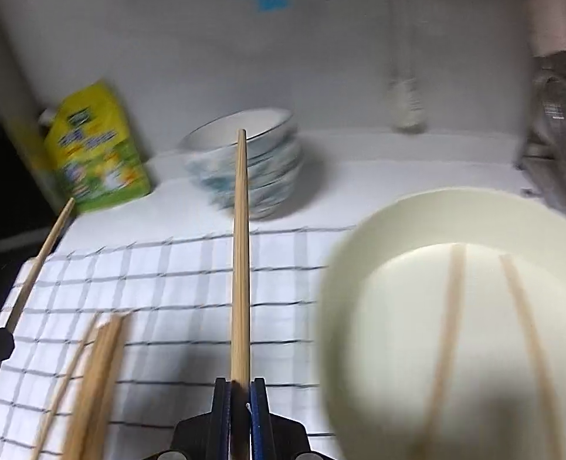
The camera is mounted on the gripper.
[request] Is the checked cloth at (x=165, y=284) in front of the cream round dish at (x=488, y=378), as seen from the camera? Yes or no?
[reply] no
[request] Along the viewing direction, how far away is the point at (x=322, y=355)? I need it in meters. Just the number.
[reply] 0.218
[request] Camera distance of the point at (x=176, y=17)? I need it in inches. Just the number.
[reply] 14.5
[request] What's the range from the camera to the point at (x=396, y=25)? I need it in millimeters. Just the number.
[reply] 368
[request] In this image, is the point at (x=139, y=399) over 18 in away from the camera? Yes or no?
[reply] no
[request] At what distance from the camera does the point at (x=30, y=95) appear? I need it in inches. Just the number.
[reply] 15.8
